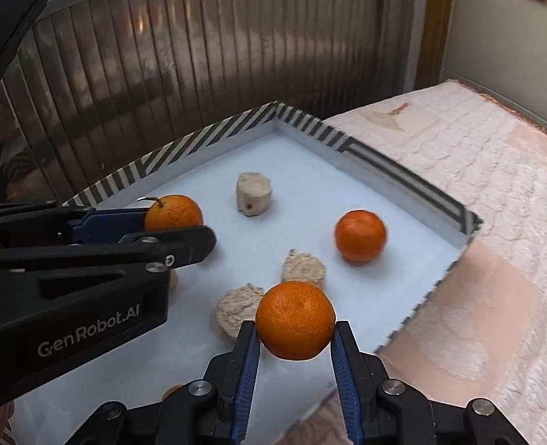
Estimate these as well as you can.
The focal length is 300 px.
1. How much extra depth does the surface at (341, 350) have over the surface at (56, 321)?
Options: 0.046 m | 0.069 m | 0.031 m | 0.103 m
0.046 m
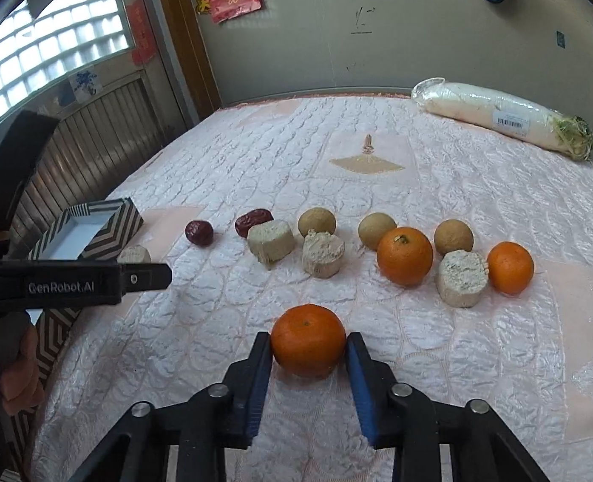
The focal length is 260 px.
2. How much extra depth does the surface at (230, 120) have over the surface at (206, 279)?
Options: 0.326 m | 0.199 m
0.326 m
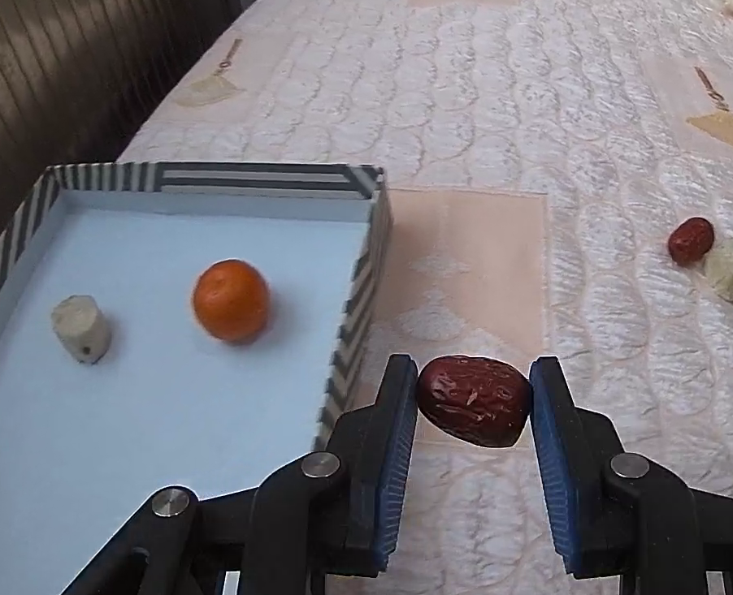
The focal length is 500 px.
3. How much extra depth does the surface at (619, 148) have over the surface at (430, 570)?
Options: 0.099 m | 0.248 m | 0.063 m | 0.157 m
0.099 m
